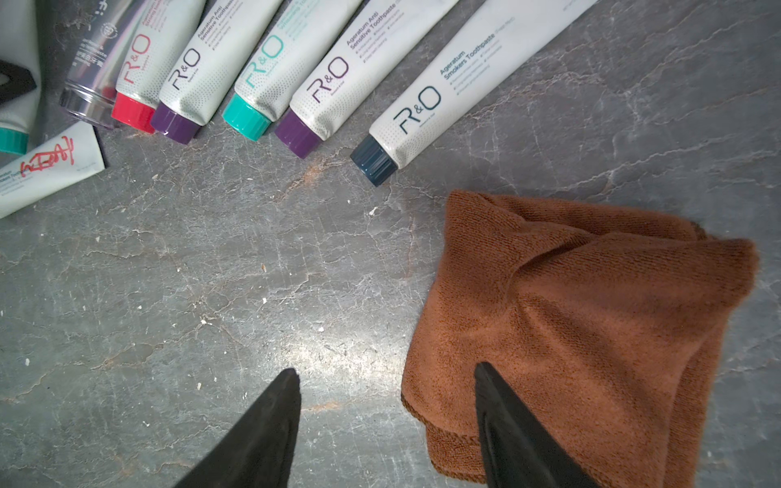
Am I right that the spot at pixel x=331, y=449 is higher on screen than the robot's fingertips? No.
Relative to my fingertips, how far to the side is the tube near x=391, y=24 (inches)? Roughly 0.1 in right.
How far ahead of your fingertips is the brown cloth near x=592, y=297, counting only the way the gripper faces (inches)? Close to 2.2 in.
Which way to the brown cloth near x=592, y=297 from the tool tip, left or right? Right, I think.
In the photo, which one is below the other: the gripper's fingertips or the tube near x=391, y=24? In the photo, the gripper's fingertips are below the tube near x=391, y=24.
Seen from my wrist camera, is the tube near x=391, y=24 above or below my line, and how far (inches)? 4.9 in up.
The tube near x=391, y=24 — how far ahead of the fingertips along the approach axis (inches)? About 6.1 in, forward only.
